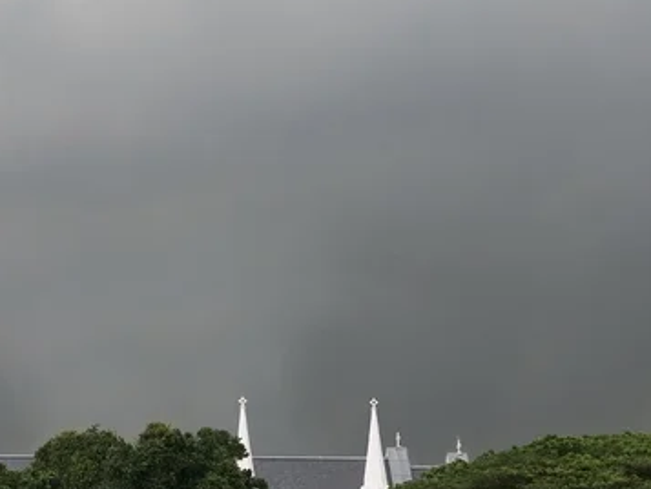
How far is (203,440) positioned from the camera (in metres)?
61.1

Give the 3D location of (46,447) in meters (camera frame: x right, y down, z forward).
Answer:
(-9.97, 7.27, 62.65)

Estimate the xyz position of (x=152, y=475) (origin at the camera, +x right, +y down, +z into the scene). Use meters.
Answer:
(-5.77, 7.69, 58.54)

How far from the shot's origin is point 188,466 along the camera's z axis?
59.4 m

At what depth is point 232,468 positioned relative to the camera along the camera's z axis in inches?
2379

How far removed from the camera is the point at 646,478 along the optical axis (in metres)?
50.6

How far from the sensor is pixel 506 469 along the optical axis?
5495 cm

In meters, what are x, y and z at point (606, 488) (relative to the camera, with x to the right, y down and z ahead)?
(7.90, 6.86, 50.02)

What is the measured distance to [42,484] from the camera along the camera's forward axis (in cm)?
5943

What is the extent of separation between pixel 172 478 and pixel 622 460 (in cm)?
1555

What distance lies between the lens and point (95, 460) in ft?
198

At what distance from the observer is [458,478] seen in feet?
185

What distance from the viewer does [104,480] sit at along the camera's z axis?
58652 mm
